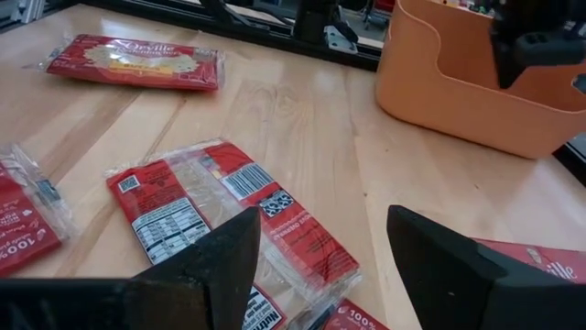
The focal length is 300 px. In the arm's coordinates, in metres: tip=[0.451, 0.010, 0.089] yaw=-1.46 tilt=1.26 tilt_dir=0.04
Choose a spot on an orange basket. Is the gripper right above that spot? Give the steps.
Orange basket: pixel (440, 93)
Where the gripper would land: (286, 309)
Gap right in the image ~ 0.168 m
Gap up in the image ~ 0.246 m
Image right, in the arm's axes = (cos(yaw), sin(yaw)) = (cos(-1.46), sin(-1.46)) = (0.111, -0.994)
Image up, in the arm's axes = (-sin(yaw), cos(yaw)) = (0.994, 0.111)
Move = gap right * image right + gap up * image up = 0.168 * (0.111, -0.994) + 0.246 * (0.994, 0.111) = (0.263, -0.140) m
Goal = tip + move = (0.451, 0.010) + (0.263, -0.140) = (0.714, -0.130) m
Distance to move = sqrt(0.263**2 + (-0.140)**2) = 0.298 m
Lined up (within 0.02 m)? 0.298 >= 0.02, so no
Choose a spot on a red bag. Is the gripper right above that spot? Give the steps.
Red bag: pixel (98, 59)
Where the gripper would land: (286, 309)
Gap right in the image ~ -0.205 m
Gap up in the image ~ 0.231 m
Image right, in the arm's axes = (cos(yaw), sin(yaw)) = (cos(-1.46), sin(-1.46)) = (0.111, -0.994)
Image up, in the arm's axes = (-sin(yaw), cos(yaw)) = (0.994, 0.111)
Move = gap right * image right + gap up * image up = -0.205 * (0.111, -0.994) + 0.231 * (0.994, 0.111) = (0.207, 0.229) m
Goal = tip + move = (0.451, 0.010) + (0.207, 0.229) = (0.658, 0.239) m
Distance to move = sqrt(0.207**2 + 0.229**2) = 0.309 m
Lined up (within 0.02 m)? 0.309 >= 0.02, so no
